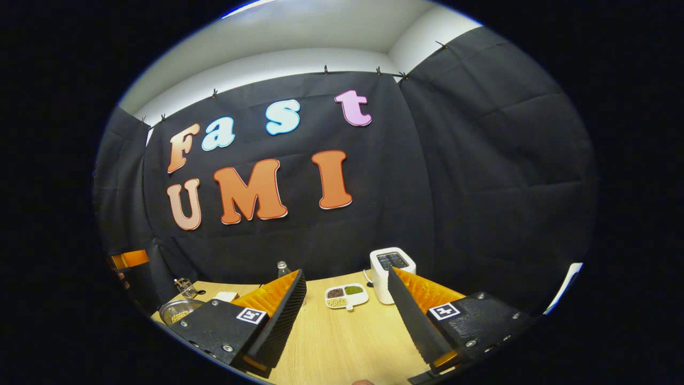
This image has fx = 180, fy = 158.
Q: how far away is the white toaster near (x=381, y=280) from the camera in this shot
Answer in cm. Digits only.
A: 42.0
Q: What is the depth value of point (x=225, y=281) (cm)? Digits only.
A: 67.8
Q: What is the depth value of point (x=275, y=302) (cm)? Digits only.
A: 8.4
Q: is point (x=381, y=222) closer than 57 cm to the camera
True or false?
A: False.
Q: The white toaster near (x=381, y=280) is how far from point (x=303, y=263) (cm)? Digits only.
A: 49.7
